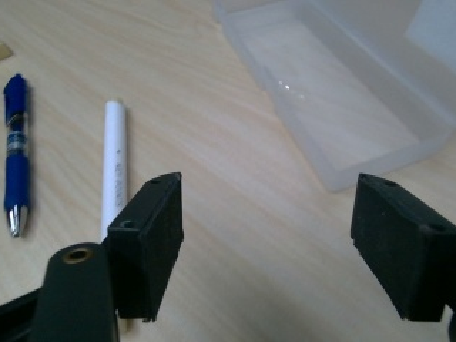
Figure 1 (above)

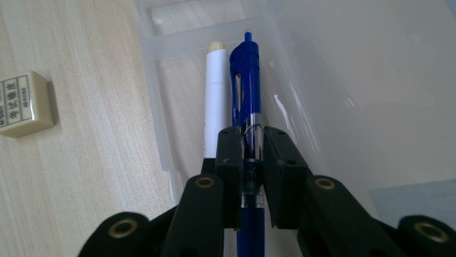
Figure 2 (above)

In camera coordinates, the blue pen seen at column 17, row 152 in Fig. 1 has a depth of 190 mm.
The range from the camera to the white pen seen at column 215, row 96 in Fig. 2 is 125 mm.
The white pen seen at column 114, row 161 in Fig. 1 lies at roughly 179 mm from the camera.
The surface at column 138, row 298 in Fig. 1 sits 70 mm from the camera.
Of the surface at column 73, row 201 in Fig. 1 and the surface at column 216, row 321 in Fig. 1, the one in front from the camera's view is the surface at column 216, row 321 in Fig. 1.
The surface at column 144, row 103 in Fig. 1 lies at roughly 222 mm from the camera.
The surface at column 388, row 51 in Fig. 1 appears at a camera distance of 227 mm.
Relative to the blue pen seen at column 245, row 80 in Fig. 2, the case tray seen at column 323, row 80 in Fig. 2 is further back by 49 mm.
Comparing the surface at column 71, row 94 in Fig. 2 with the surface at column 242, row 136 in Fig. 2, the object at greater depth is the surface at column 71, row 94 in Fig. 2.
